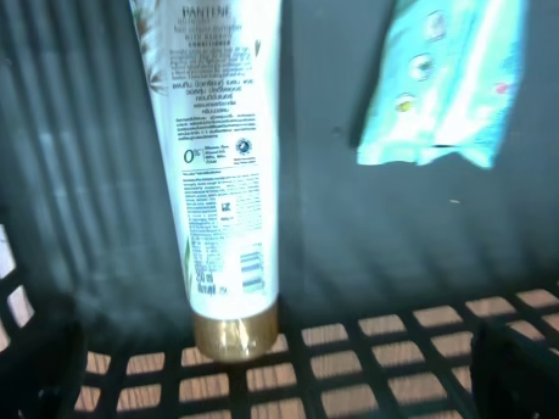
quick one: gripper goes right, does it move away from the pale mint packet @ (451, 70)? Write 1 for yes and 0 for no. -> 0
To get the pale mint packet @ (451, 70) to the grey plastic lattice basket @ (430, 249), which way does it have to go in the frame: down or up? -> Down
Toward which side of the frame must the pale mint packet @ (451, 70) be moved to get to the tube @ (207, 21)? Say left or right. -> Left
